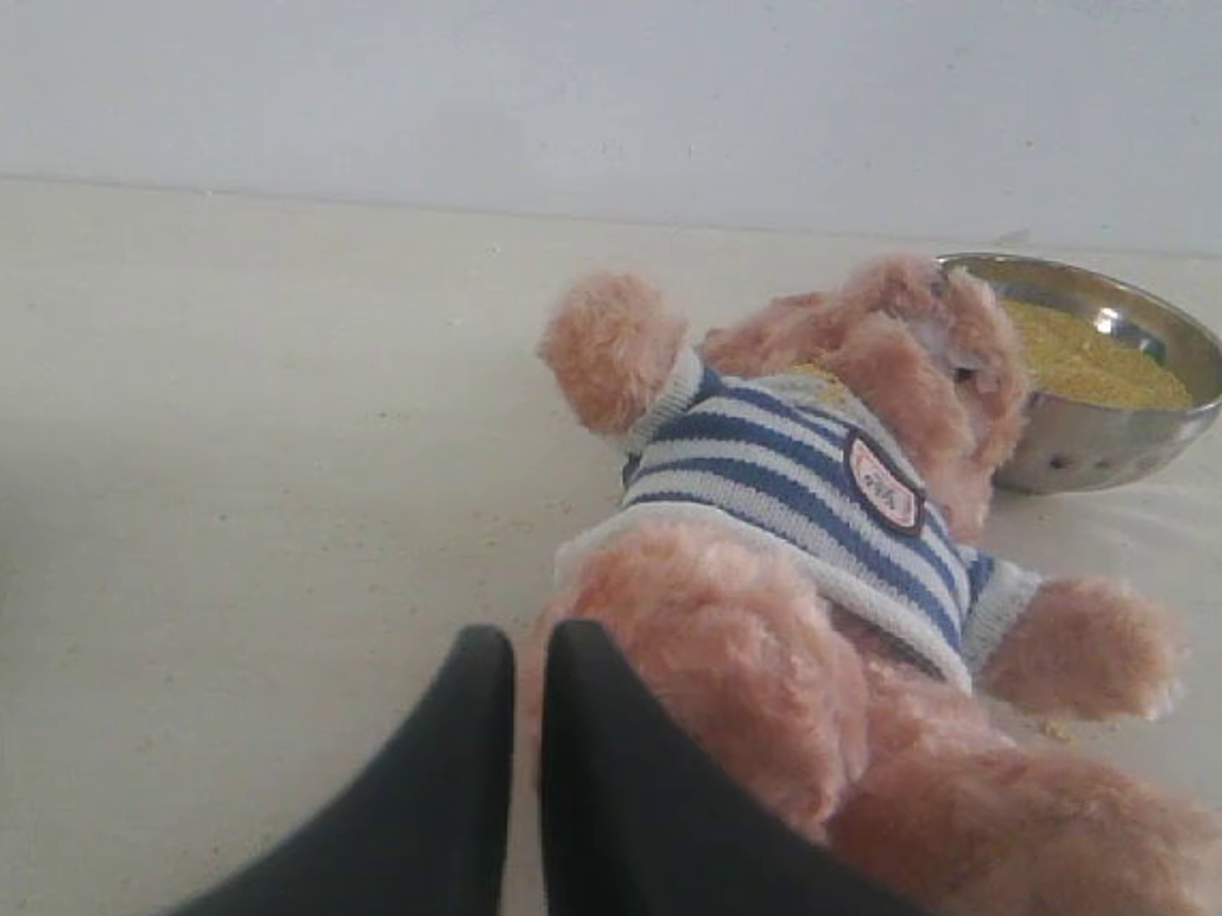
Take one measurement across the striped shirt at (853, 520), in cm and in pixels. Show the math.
Physical size: about 13.7 cm
Edge pixels: (622, 445), (1038, 580)
Size in the image = sqrt((1038 - 622)^2 + (580 - 445)^2) = 437 px
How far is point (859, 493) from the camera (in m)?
0.300
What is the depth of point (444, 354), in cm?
52.8
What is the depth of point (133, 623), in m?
0.360
